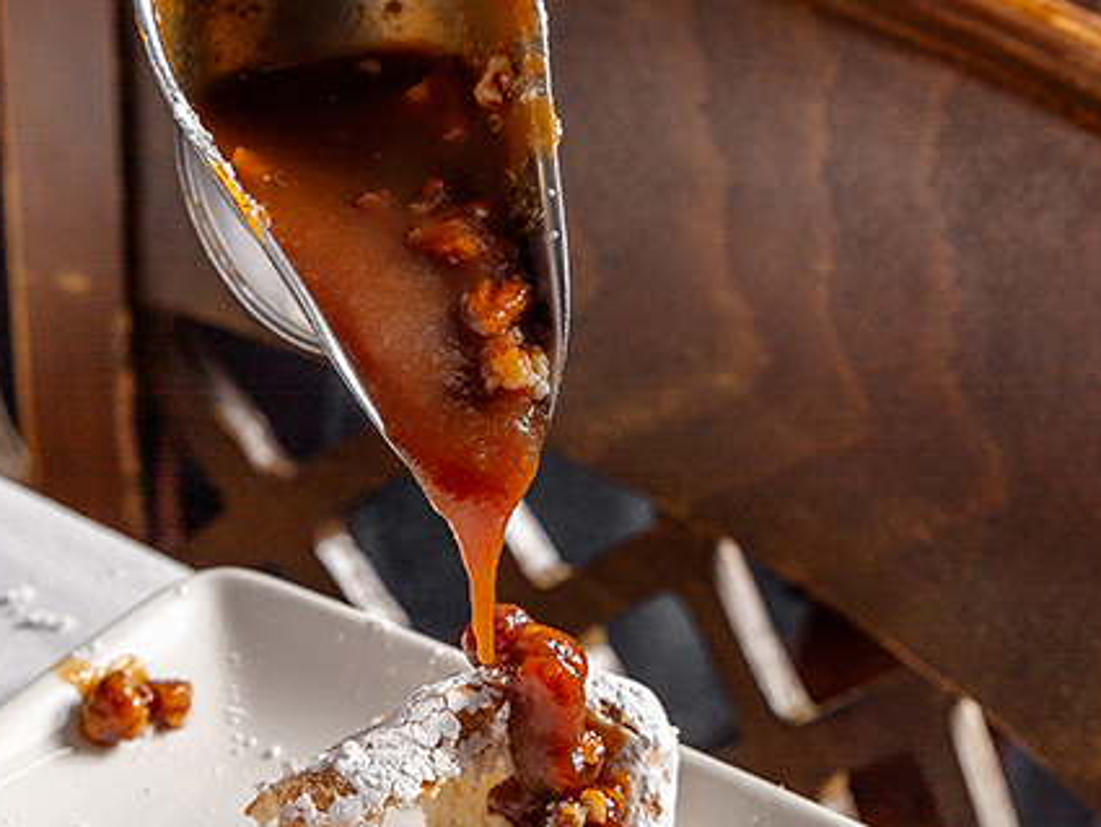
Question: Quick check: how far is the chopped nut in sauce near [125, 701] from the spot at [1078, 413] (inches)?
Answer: approximately 8.3 in

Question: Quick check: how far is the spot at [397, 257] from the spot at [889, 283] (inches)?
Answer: approximately 7.5 in

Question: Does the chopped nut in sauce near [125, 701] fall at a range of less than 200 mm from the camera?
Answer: no

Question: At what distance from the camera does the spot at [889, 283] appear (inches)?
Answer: approximately 23.0 in

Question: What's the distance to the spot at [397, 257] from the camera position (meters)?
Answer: approximately 0.417 m

